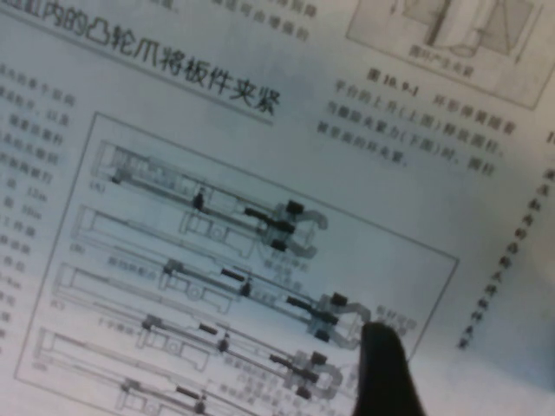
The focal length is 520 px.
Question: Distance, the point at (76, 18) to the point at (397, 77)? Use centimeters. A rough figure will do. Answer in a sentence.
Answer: The direct distance between the point at (76, 18) and the point at (397, 77) works out to 7 cm.

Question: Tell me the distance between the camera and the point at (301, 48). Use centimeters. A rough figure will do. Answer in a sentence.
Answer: The point at (301, 48) has a depth from the camera of 11 cm.

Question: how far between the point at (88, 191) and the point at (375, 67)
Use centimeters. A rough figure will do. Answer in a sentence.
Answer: The segment joining the point at (88, 191) and the point at (375, 67) has a length of 7 cm.

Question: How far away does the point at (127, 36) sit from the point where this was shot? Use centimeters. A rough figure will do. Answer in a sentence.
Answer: The distance between the lens and the point at (127, 36) is 11 cm.

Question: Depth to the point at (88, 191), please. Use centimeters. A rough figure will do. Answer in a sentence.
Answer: The z-distance from the camera to the point at (88, 191) is 12 cm.

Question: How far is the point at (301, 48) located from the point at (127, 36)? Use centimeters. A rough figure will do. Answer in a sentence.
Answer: The point at (127, 36) lies at a distance from the point at (301, 48) of about 4 cm.

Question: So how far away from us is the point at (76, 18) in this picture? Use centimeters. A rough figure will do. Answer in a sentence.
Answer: The point at (76, 18) appears at a camera distance of 11 cm.

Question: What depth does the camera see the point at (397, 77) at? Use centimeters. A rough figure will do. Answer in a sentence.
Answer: Along the camera's viewing axis, the point at (397, 77) is 10 cm out.

